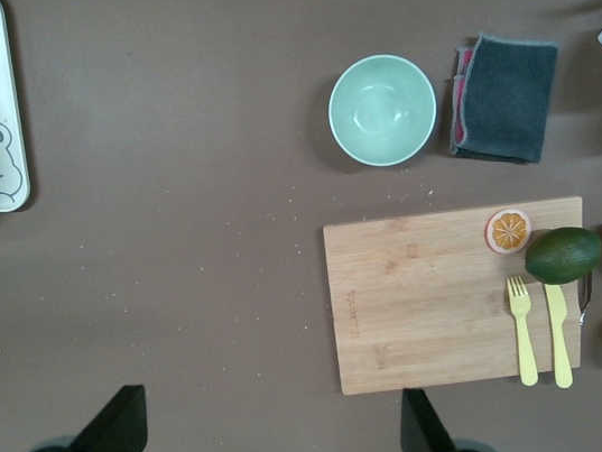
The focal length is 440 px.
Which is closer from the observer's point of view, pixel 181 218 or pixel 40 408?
pixel 181 218

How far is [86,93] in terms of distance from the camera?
545mm

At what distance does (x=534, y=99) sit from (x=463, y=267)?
0.221 m

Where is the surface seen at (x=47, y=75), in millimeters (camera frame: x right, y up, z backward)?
(-313, 186, -542)

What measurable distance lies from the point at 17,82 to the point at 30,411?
452mm

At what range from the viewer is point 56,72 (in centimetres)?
54.1

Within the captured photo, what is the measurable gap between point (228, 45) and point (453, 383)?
53.0cm

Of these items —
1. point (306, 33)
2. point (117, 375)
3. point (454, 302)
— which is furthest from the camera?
point (117, 375)

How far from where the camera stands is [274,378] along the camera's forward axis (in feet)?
1.978

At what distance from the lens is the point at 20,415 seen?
0.617 metres

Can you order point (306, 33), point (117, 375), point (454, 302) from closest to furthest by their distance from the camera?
point (306, 33)
point (454, 302)
point (117, 375)

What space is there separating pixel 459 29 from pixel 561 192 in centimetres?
24.2

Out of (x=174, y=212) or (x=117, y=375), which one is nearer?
(x=174, y=212)

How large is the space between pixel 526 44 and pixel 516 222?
0.212m

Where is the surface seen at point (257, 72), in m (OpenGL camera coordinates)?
(-0.053, 0.188, -0.537)

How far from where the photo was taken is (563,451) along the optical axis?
2.007 ft

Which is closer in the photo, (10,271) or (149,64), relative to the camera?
(149,64)

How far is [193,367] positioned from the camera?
60.3cm

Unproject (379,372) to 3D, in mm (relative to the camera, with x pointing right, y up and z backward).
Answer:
(107, -201, -584)

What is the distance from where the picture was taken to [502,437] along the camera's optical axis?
24.01 inches

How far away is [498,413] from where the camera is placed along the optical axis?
603 mm

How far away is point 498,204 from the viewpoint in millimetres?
551

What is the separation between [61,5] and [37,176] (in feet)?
0.692
